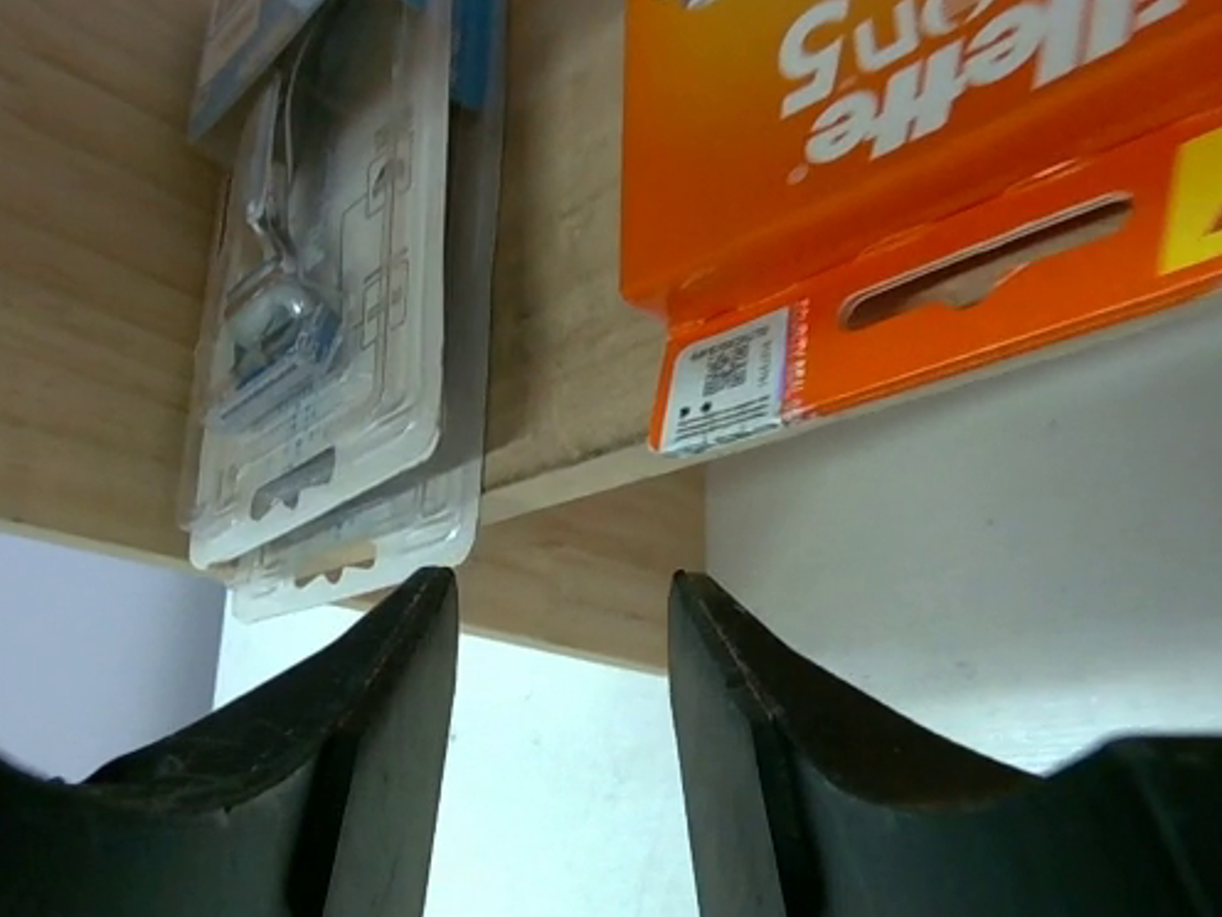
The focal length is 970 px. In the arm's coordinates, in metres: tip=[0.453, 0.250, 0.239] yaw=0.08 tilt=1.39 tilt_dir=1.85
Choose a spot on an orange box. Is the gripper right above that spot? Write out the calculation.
Orange box: pixel (981, 89)
Spot straight below the gripper: (1115, 736)
Error right in the picture: about 0.079 m, after correcting for the viewing angle (in raw pixels, the point is left of the landing spot)
Error up in the picture: about 0.041 m
Picture right, in the arm's axes = (cos(yaw), sin(yaw)) = (cos(0.08), sin(0.08)) = (0.997, 0.080)
Picture up, in the arm's axes = (-sin(yaw), cos(yaw)) = (-0.080, 0.997)
Move = error right * picture right + error up * picture up = 0.079 * (0.997, 0.080) + 0.041 * (-0.080, 0.997) = (0.075, 0.047) m
Goal = tip + move = (0.453, 0.250) + (0.075, 0.047) = (0.528, 0.297) m
Length of the move = sqrt(0.075^2 + 0.047^2) = 0.089 m
Lined up (within 0.02 m)? 0.089 >= 0.02, so no
